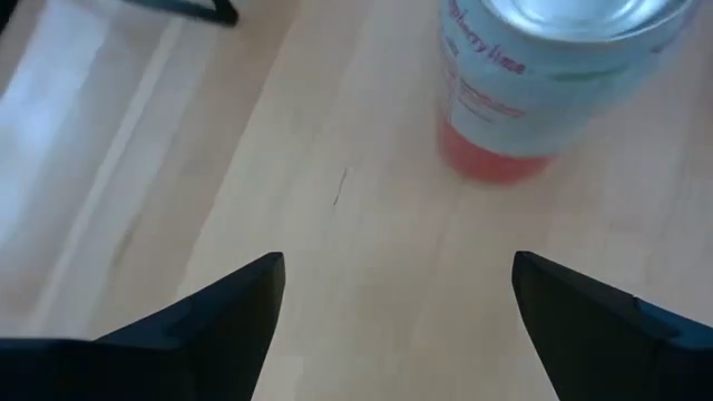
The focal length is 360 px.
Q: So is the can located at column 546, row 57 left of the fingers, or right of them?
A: right
